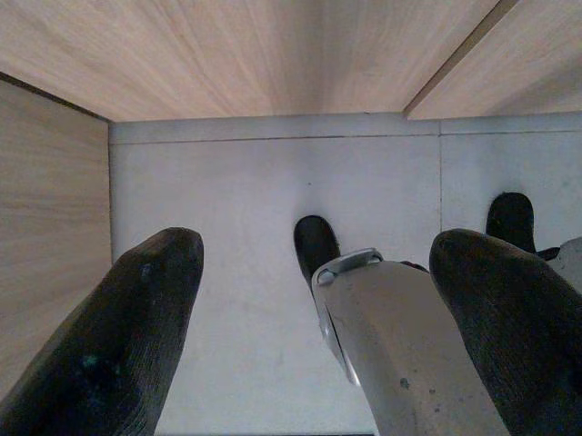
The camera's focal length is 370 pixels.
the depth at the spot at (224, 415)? I'd estimate 26.2 inches.
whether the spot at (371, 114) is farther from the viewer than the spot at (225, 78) Yes.
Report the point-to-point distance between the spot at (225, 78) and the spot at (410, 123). It's about 13.4 inches.
